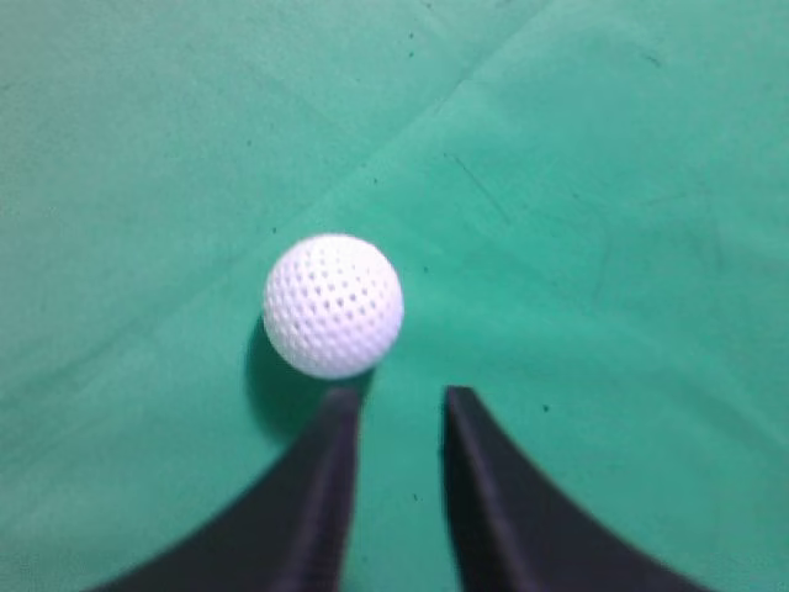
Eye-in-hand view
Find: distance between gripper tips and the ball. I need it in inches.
Approx. 1.8 inches
